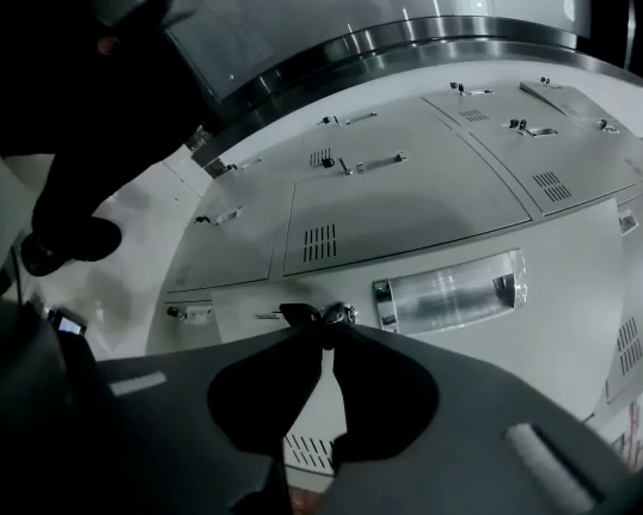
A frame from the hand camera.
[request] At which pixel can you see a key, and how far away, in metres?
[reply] (x=346, y=313), 0.127 m
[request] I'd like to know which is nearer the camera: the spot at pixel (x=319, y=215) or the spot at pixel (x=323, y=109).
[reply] the spot at pixel (x=319, y=215)
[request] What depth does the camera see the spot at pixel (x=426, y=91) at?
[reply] 0.452 m
